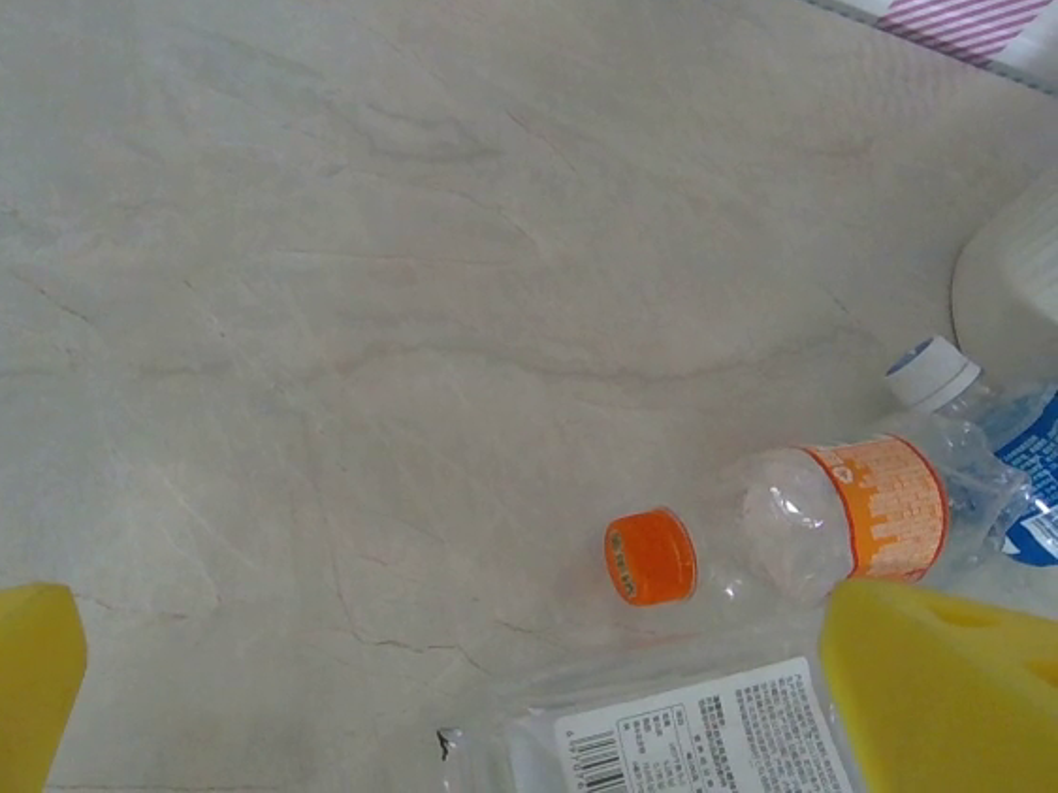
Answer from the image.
Is the width of the orange cap above 60 millimetres? Return a boolean. Answer: False
Judging from the image, how far is the bottle @ <904, 501> from the orange cap @ <650, 549>? Answer: I'd say 90 millimetres.
Depth to the bottle @ <904, 501>, please. Answer: Approximately 249 millimetres.
